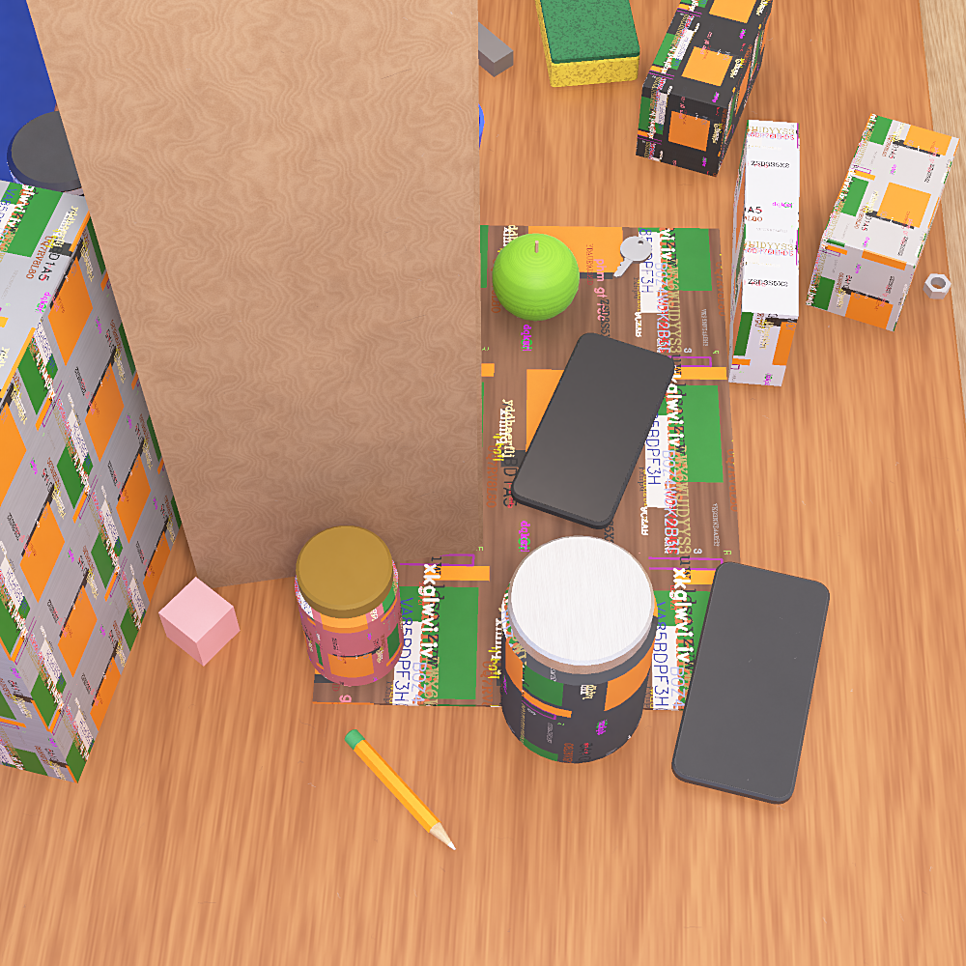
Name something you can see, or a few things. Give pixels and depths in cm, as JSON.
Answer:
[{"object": "block", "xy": [199, 621], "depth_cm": 108.0}, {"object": "box", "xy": [765, 254], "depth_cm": 116.5}]

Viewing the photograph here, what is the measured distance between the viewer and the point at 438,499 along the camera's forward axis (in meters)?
1.079

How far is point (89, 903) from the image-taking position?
1020 mm

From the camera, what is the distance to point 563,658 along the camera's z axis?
94.9cm

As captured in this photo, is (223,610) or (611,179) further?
(611,179)

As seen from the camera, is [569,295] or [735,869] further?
[569,295]

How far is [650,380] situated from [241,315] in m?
0.388

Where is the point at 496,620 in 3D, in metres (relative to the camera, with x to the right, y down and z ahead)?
(0.008, 0.088, 1.113)

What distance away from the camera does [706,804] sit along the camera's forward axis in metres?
1.050

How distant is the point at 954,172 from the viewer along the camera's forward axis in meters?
2.295

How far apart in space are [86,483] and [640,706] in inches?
13.71

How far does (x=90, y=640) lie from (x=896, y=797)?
489mm

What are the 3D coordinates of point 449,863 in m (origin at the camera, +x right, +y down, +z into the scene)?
(-0.020, 0.224, 1.032)

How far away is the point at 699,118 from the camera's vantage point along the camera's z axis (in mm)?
1266

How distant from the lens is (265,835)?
1.042 meters

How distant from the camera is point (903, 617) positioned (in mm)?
1116

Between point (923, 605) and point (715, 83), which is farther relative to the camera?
point (715, 83)

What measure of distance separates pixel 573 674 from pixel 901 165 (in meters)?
0.480
